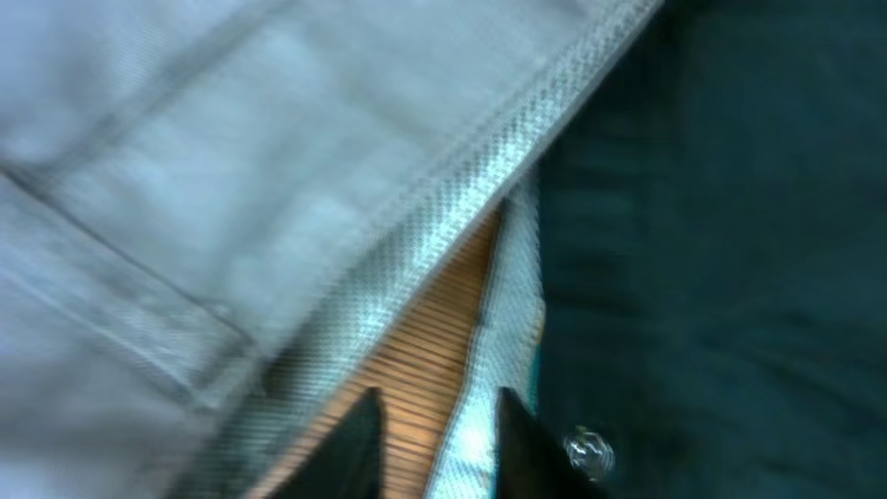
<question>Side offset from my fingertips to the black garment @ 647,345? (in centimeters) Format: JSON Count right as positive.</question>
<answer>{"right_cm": 6.9}</answer>
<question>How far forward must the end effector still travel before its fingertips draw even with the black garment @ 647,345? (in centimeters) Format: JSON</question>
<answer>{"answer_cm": 5.0}</answer>
